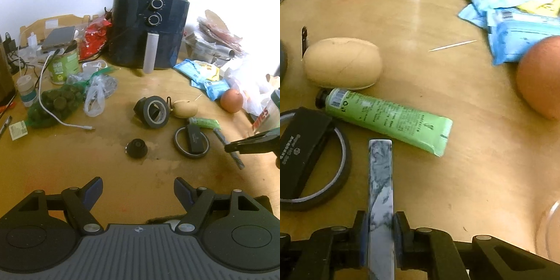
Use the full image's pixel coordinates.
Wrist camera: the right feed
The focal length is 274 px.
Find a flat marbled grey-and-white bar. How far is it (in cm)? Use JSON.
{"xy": [380, 176], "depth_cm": 14.5}
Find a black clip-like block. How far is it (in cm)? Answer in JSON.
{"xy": [294, 151], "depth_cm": 19.4}
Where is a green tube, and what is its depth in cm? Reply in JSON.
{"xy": [387, 120], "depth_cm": 20.8}
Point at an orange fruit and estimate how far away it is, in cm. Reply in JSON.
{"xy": [556, 77], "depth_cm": 18.6}
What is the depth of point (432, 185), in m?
0.201
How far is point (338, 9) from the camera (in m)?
0.314
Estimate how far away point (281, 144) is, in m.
0.197
